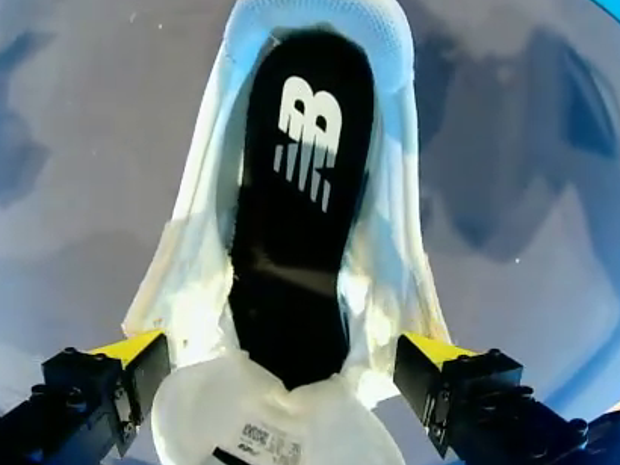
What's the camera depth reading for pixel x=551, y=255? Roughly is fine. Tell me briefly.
Looks like 0.22 m.
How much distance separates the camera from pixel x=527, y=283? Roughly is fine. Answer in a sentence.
The depth is 0.22 m.
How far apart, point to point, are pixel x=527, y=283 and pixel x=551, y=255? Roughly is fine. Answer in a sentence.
That's roughly 0.03 m.
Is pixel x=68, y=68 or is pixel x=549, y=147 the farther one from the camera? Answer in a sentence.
It would be pixel x=549, y=147.
